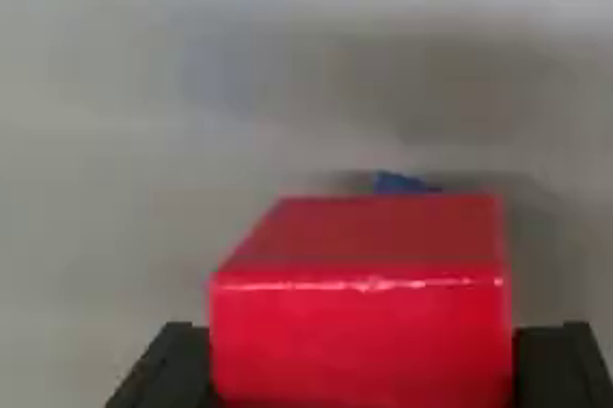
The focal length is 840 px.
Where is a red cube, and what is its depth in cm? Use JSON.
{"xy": [361, 309], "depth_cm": 12.7}
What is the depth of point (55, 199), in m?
0.24
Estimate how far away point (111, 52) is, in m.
0.23
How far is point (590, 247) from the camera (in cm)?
23.8
